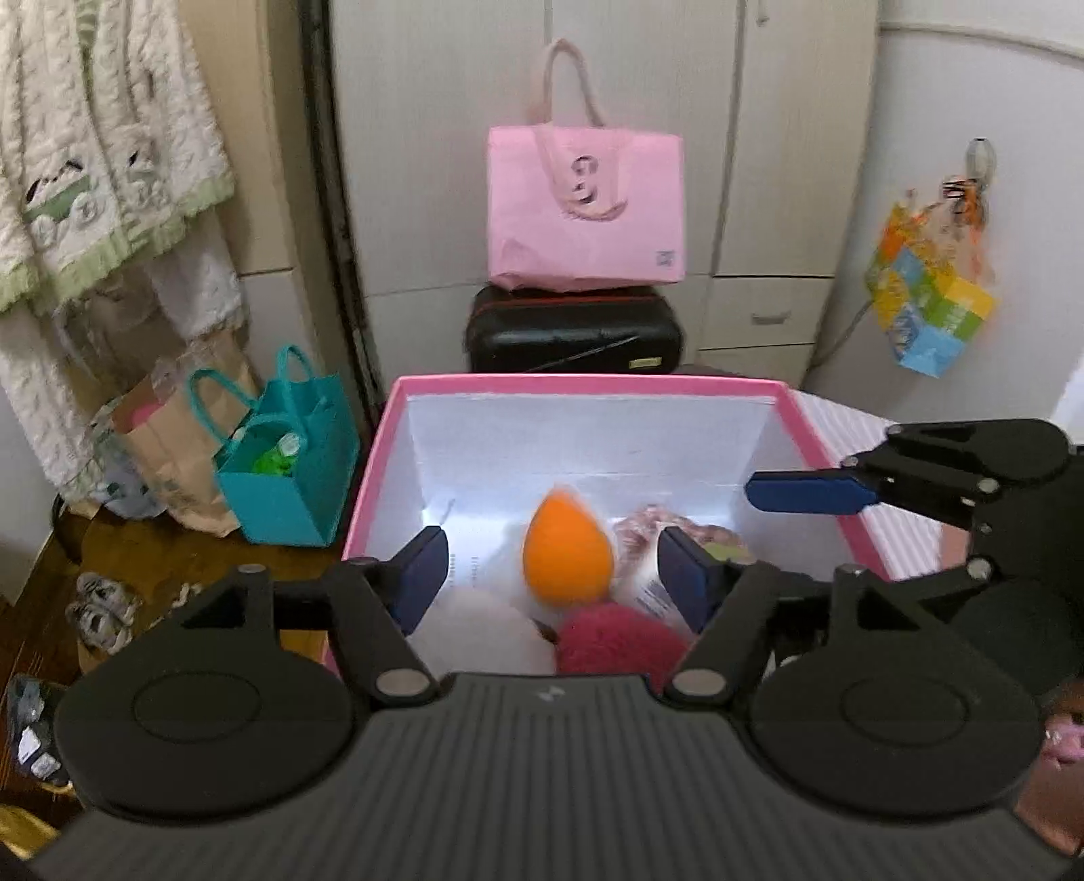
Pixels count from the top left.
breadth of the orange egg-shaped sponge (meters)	0.038
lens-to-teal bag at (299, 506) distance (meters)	0.762
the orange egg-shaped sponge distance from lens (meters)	0.210
